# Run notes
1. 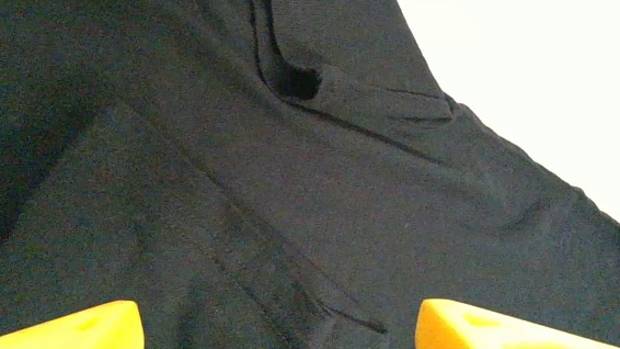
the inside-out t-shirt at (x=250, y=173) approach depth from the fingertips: 3.9 in
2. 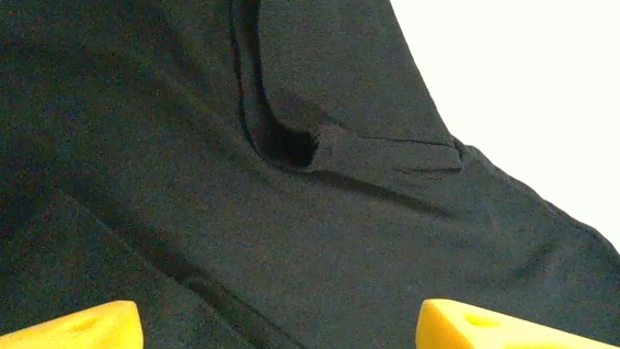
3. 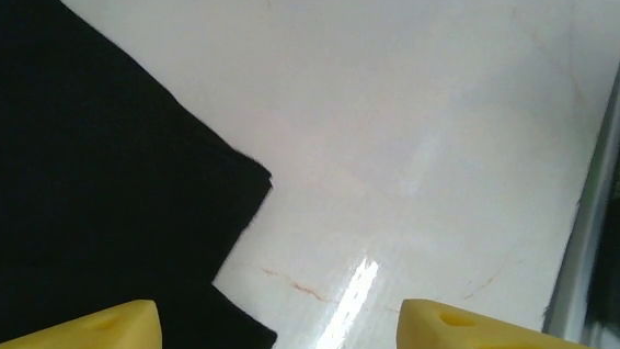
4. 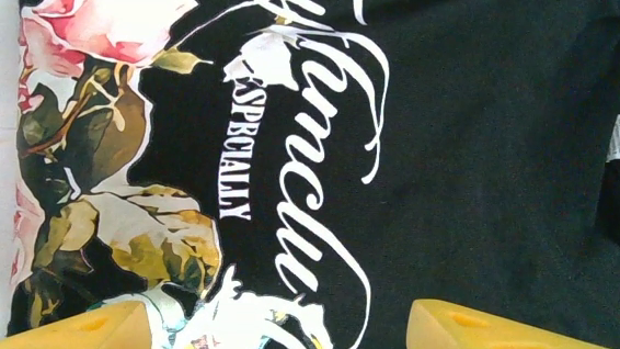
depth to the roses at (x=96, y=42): 5.0 in
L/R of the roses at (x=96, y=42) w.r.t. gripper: left
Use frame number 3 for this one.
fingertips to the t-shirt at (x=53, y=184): 4.4 in
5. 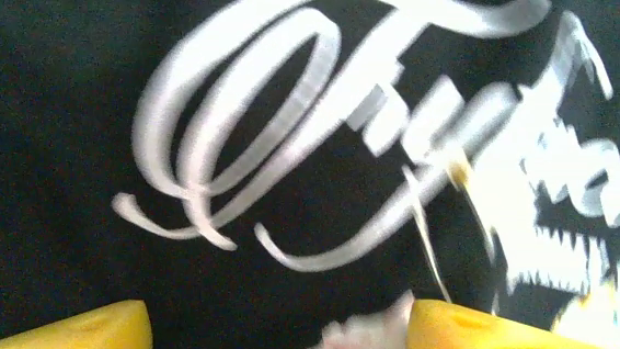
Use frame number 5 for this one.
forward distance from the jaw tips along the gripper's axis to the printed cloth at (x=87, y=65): 0.5 in
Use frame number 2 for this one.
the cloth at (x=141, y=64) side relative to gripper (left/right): left
